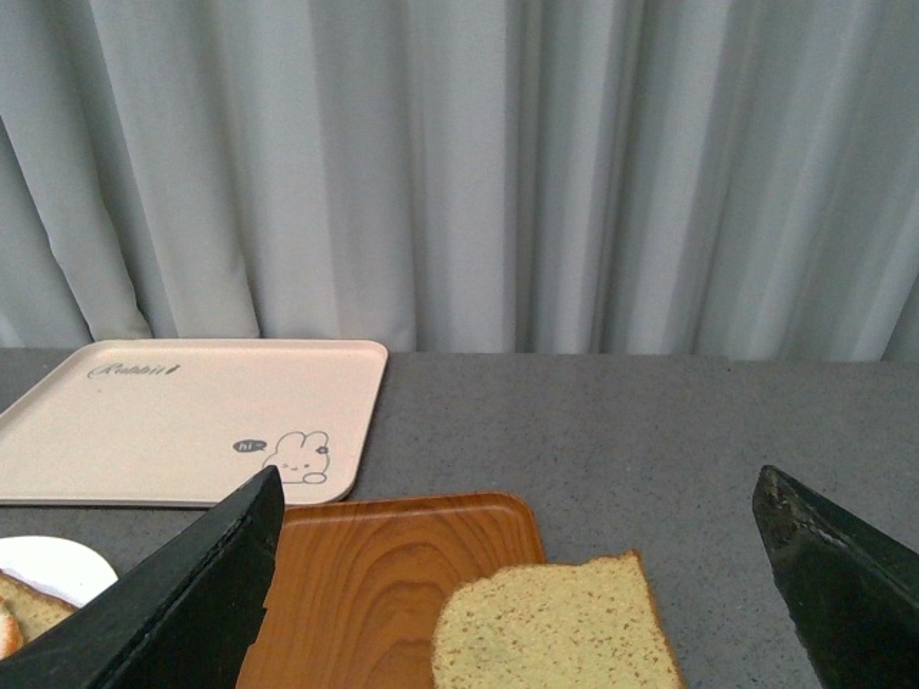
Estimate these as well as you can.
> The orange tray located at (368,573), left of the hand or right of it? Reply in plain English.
With the gripper as reference, the orange tray located at (368,573) sits to the left.
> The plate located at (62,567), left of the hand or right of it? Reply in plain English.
With the gripper as reference, the plate located at (62,567) sits to the left.
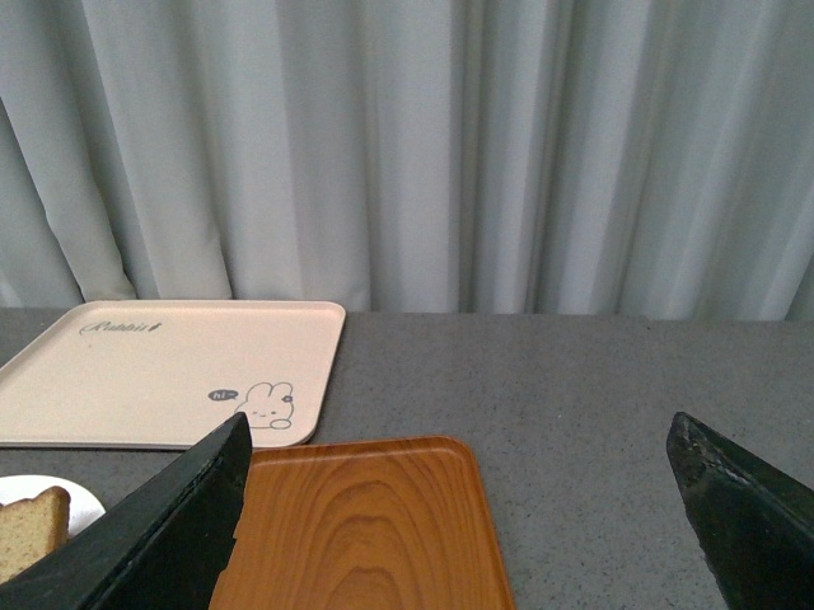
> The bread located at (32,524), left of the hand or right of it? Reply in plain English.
With the gripper as reference, the bread located at (32,524) sits to the left.
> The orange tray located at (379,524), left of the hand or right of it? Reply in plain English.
With the gripper as reference, the orange tray located at (379,524) sits to the left.
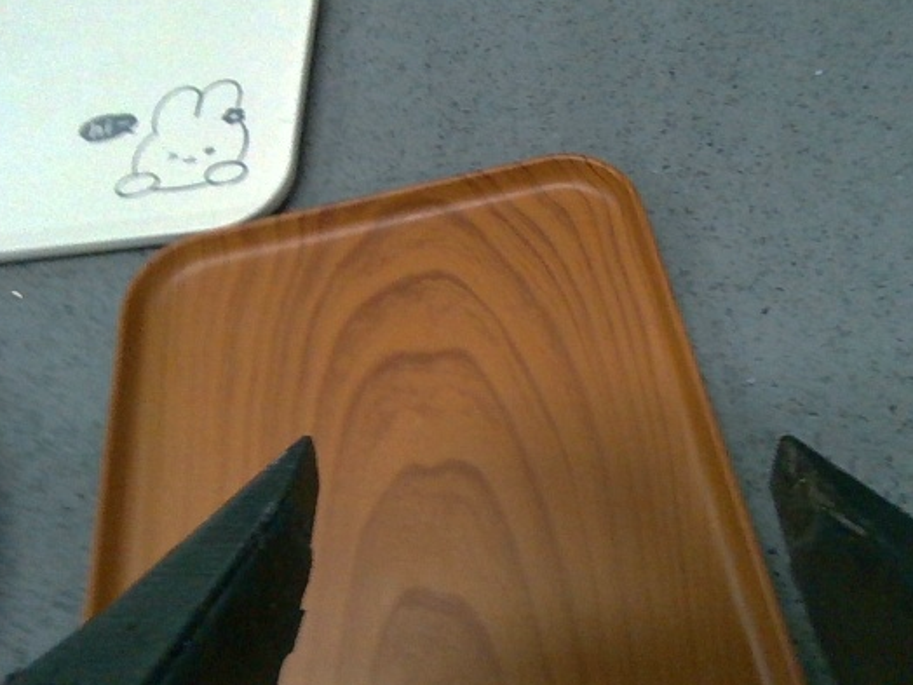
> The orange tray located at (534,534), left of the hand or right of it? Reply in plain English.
With the gripper as reference, the orange tray located at (534,534) sits to the right.
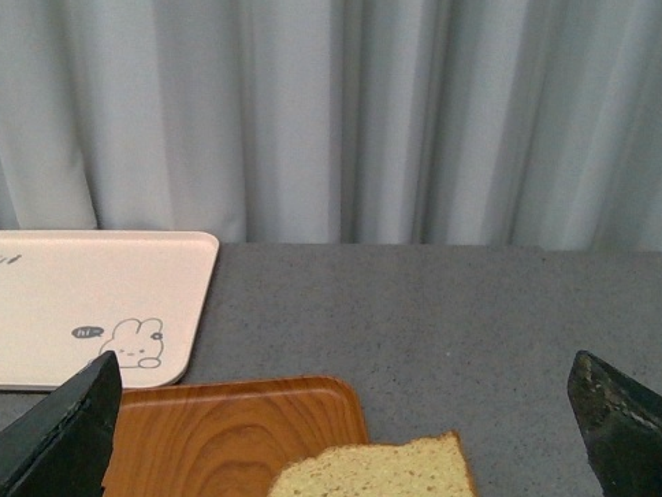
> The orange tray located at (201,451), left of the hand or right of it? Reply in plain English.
With the gripper as reference, the orange tray located at (201,451) sits to the left.
